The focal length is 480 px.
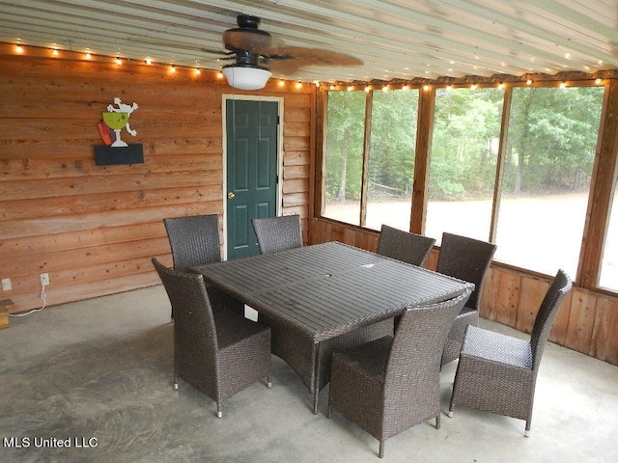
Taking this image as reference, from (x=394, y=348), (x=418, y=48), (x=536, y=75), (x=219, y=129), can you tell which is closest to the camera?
(x=394, y=348)

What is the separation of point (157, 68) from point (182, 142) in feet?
2.53

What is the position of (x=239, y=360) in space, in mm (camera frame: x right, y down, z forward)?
(-425, 794, 2928)

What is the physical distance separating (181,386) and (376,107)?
3.87m

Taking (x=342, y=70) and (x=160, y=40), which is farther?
(x=342, y=70)

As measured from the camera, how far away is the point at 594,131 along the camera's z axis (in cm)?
378

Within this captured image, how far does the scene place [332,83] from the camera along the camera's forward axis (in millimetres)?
5953

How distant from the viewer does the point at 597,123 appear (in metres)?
3.76

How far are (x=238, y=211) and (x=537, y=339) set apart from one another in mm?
3851

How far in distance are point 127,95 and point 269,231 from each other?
6.59 feet

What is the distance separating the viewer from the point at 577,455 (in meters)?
2.67

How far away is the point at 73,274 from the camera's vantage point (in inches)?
183

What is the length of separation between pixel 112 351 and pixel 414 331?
2.48 meters

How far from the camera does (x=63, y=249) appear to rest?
179 inches

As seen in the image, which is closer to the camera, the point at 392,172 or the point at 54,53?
the point at 54,53

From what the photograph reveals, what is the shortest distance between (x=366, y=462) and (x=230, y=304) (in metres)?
1.64

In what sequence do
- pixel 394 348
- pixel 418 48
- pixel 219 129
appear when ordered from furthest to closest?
pixel 219 129 → pixel 418 48 → pixel 394 348

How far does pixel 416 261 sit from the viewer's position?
3.90 metres

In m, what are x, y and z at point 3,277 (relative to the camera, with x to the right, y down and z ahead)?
(-2.75, 0.41, 4.28)

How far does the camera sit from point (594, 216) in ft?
12.5

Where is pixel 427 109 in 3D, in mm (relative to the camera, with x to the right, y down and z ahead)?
(1236, -1276, 4969)

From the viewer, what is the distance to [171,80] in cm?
493

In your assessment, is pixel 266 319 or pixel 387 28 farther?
pixel 266 319
